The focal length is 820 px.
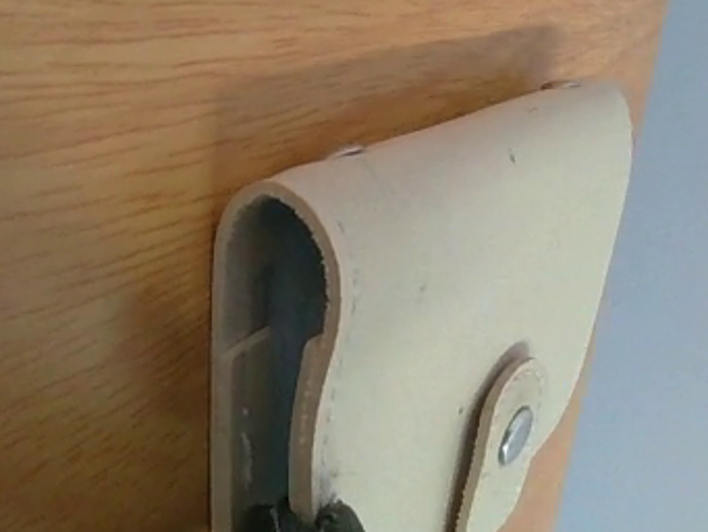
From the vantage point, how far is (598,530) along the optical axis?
1.140ft

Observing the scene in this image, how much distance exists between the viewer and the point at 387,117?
112 mm

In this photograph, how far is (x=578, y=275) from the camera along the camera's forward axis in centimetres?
15.5

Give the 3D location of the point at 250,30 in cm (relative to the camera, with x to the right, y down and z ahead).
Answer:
(-1.1, -2.4, 8.2)

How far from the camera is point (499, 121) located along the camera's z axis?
0.12 meters

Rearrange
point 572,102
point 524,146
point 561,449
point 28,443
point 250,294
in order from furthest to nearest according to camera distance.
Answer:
point 561,449 > point 572,102 > point 524,146 > point 250,294 > point 28,443

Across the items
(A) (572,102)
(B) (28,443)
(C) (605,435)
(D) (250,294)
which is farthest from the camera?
(C) (605,435)

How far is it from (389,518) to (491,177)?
0.05 meters

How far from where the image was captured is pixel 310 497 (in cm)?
8.7

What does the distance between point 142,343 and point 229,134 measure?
2.3 centimetres

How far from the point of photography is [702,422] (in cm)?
31.4

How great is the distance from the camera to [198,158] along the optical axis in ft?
0.26

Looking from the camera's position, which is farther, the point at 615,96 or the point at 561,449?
the point at 561,449

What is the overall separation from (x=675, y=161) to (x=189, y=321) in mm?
246

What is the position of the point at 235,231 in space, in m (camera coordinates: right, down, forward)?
(-0.012, -0.004, 0.084)

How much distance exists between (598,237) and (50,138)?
12.1 cm

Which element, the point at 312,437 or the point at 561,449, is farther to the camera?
the point at 561,449

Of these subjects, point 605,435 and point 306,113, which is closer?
point 306,113

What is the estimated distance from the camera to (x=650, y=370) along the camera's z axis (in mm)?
316

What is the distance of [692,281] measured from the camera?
301 mm

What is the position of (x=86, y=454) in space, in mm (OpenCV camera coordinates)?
(-26, 18, 77)

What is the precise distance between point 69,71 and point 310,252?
0.04 m

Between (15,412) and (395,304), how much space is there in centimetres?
4.2
